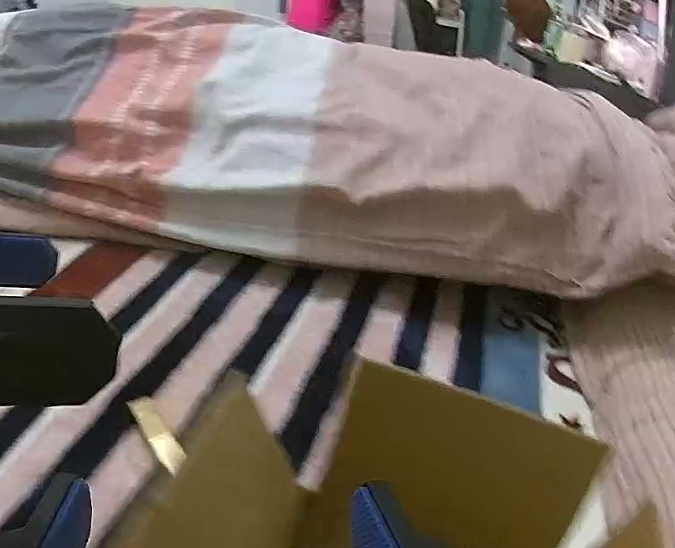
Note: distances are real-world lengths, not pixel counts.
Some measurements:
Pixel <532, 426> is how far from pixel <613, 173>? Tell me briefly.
Close to 39.1 cm.
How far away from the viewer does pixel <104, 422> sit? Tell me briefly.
That's 36.3 cm.
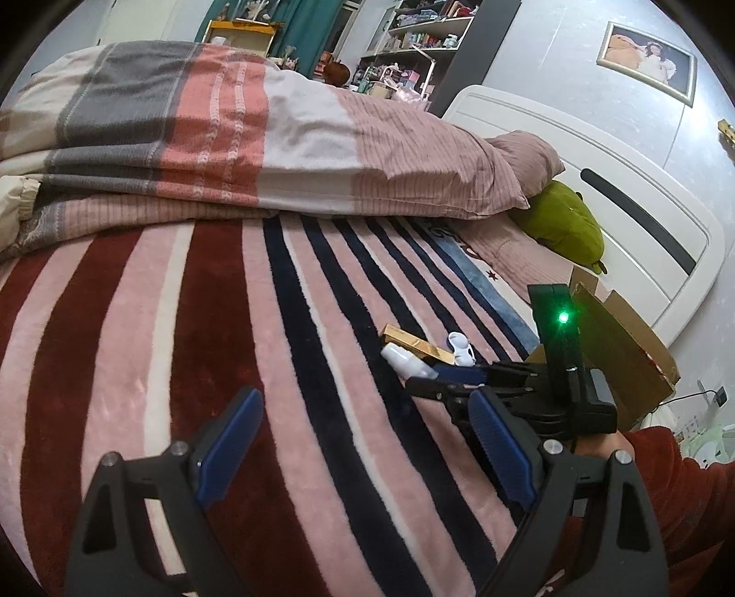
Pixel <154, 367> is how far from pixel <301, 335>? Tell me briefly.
Close to 14.2 cm.
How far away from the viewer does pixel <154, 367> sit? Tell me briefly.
That's 17.5 cm.
